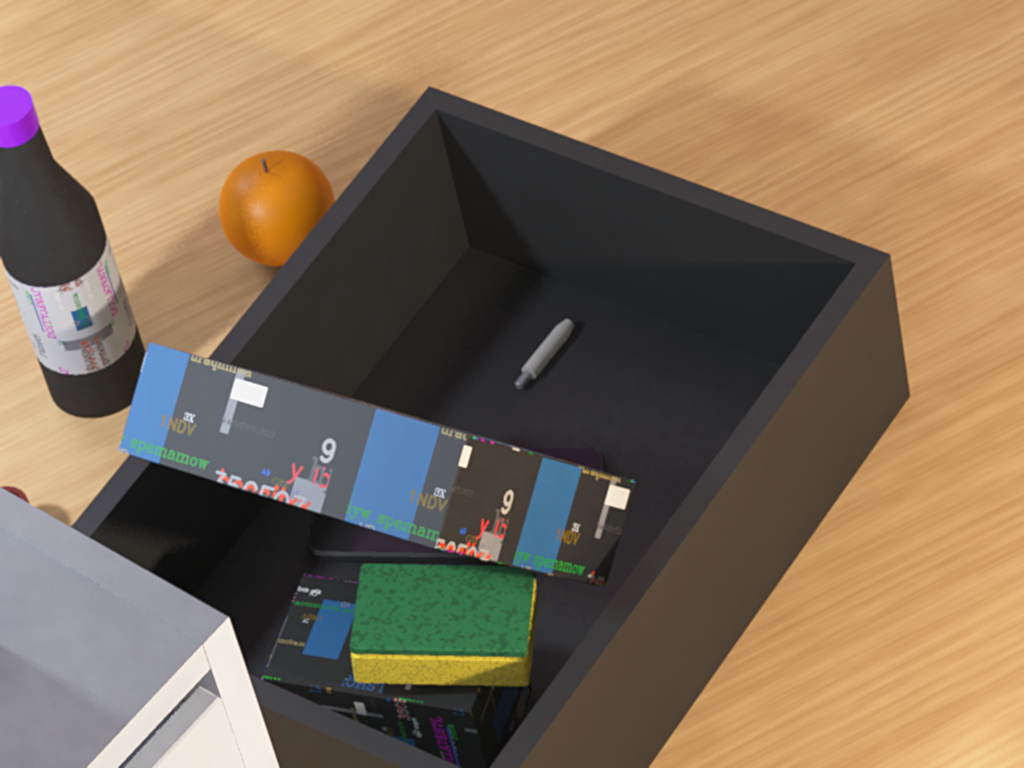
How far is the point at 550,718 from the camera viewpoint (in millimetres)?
2326

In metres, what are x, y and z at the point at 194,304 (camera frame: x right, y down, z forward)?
(-0.185, -0.046, 2.707)

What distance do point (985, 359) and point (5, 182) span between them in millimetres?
551

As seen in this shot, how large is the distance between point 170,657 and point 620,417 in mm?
743

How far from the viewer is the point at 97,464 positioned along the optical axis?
264.0 centimetres

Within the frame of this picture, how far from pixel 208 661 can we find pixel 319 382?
71.3cm

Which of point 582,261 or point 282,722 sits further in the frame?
point 582,261

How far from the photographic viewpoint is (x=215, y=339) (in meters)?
2.687

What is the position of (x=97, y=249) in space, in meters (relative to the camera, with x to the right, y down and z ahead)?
(-0.230, -0.075, 2.577)

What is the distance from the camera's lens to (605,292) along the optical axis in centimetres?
265.2

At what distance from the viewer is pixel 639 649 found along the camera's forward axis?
7.824ft

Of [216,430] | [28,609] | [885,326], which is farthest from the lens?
[885,326]

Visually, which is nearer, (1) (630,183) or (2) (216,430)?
(2) (216,430)

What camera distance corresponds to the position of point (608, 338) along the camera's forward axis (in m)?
2.637

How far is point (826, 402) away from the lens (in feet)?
8.145

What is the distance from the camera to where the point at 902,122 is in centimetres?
271.2

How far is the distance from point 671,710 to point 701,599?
6.3cm
